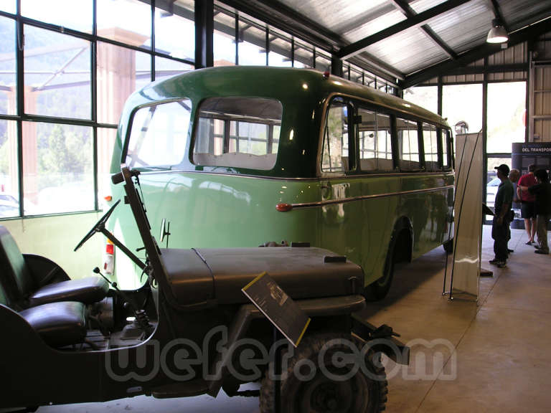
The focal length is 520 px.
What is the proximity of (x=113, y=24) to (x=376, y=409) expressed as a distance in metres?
7.29

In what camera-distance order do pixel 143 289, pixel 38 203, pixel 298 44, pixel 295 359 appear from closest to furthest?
1. pixel 295 359
2. pixel 143 289
3. pixel 38 203
4. pixel 298 44

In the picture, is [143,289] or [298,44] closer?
[143,289]

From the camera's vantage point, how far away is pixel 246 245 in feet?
15.5

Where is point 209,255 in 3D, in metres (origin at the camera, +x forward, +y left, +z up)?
(3.25, 0.41, -0.31)

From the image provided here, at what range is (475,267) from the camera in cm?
644

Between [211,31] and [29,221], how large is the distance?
4688 mm

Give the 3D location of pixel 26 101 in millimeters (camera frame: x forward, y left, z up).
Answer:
(7141, 3433, 1447)

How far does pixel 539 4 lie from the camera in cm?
1499

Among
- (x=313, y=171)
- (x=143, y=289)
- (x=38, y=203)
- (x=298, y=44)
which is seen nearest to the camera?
(x=143, y=289)

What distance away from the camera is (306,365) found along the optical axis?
2.88m

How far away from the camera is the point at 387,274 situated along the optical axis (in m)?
6.56

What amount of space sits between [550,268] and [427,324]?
4.42 meters

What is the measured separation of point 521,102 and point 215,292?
1702 cm

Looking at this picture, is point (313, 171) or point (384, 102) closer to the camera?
point (313, 171)

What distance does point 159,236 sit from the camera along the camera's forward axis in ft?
15.9

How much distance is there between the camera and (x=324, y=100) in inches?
188

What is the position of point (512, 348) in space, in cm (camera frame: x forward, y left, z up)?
(489, -223, -134)

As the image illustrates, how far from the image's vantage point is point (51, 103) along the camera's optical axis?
24.7 feet

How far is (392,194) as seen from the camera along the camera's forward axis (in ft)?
20.3

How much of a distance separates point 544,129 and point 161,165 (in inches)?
601

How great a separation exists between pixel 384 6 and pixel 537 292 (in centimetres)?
764

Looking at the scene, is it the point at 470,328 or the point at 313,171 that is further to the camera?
the point at 470,328
